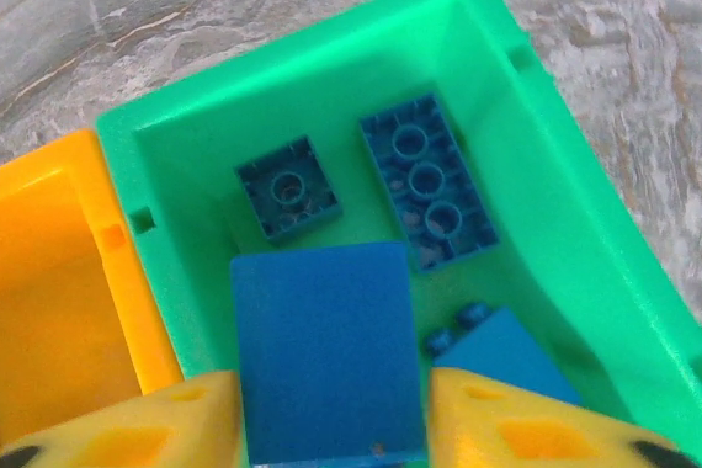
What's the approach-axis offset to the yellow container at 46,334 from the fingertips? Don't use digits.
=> Nine centimetres.
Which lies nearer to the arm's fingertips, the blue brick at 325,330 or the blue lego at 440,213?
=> The blue brick.
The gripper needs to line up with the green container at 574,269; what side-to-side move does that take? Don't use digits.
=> Seven centimetres to the right.
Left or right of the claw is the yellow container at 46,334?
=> Left.
